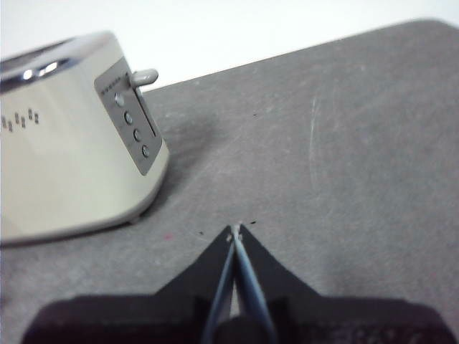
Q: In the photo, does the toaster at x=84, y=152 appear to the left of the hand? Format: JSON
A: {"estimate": true}
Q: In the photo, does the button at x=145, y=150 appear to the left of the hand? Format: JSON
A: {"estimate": true}
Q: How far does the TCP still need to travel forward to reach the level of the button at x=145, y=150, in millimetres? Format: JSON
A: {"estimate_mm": 243}
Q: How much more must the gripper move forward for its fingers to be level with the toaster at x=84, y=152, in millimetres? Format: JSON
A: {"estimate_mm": 185}
